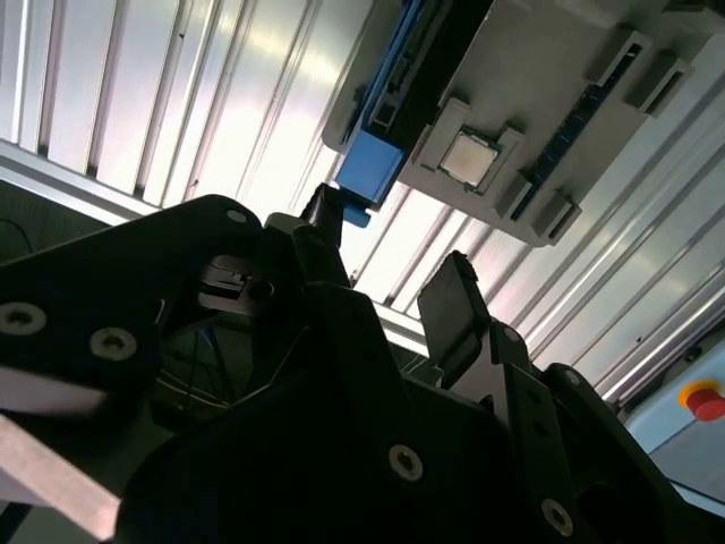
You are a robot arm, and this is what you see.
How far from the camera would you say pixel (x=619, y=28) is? Around 29.5 cm.
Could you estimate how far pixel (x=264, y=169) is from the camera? Around 36.5 cm.
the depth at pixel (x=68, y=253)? Around 7.5 cm.
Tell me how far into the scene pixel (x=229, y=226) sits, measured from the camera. Around 10.0 cm.
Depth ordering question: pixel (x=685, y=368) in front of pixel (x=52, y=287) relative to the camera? No.
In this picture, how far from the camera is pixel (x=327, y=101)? Around 33.5 cm.
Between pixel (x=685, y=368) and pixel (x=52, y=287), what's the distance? Around 49.7 cm.
